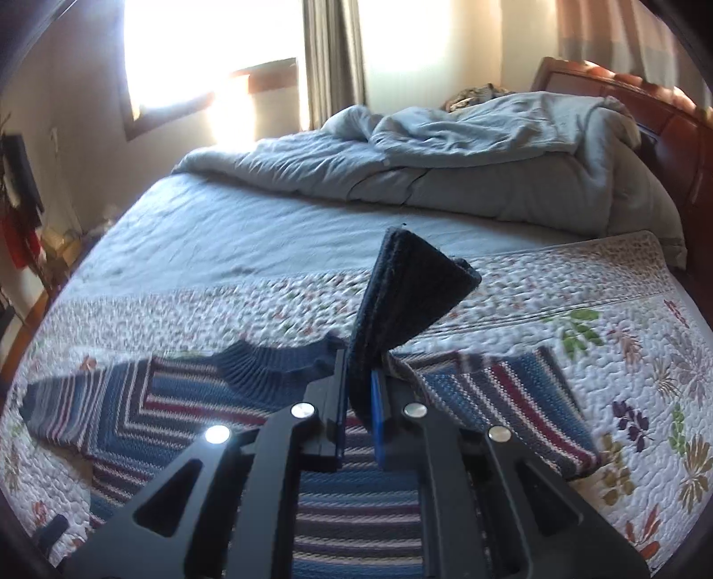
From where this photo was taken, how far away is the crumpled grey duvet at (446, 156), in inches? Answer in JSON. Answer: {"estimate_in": 20.7}
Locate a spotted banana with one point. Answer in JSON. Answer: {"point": null}
